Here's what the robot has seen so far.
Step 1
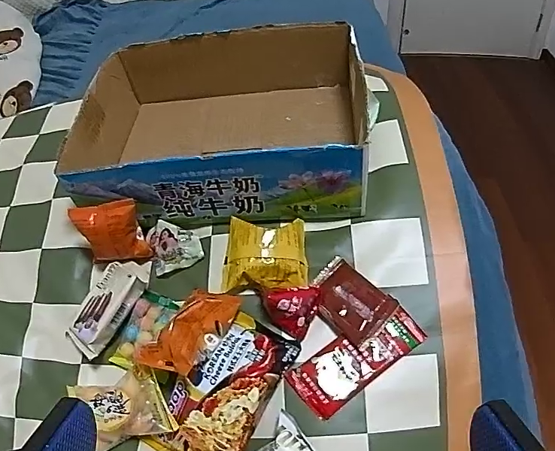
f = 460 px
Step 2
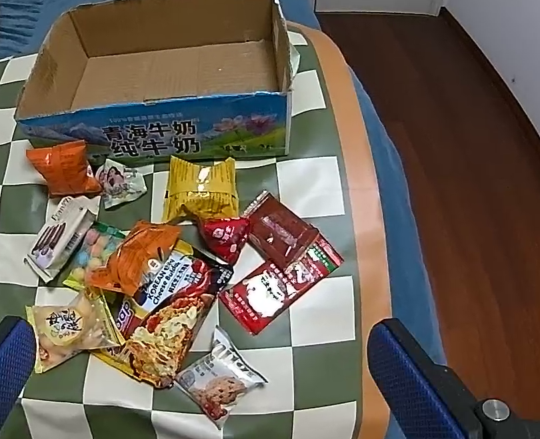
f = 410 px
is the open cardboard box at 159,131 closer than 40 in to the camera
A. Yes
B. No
A. Yes
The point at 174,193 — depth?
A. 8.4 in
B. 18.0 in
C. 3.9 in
B. 18.0 in
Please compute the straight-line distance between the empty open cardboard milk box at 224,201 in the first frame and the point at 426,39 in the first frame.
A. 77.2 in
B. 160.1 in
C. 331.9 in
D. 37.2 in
A. 77.2 in
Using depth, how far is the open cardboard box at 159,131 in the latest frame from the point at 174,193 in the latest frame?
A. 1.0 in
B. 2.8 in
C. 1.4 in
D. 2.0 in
B. 2.8 in
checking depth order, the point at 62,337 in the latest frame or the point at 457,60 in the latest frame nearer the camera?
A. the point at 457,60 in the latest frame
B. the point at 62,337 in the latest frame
B. the point at 62,337 in the latest frame
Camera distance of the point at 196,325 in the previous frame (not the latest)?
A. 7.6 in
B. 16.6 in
B. 16.6 in
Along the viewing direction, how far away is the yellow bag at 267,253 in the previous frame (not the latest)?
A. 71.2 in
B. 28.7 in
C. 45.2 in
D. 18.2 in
D. 18.2 in
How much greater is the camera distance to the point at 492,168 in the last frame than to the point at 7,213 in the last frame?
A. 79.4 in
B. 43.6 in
B. 43.6 in
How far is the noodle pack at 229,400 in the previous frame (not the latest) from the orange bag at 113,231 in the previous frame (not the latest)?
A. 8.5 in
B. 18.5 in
A. 8.5 in
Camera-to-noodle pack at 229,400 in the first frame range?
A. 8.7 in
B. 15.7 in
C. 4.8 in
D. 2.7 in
B. 15.7 in
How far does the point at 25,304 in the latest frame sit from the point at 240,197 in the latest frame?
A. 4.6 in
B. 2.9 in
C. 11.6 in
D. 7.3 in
C. 11.6 in
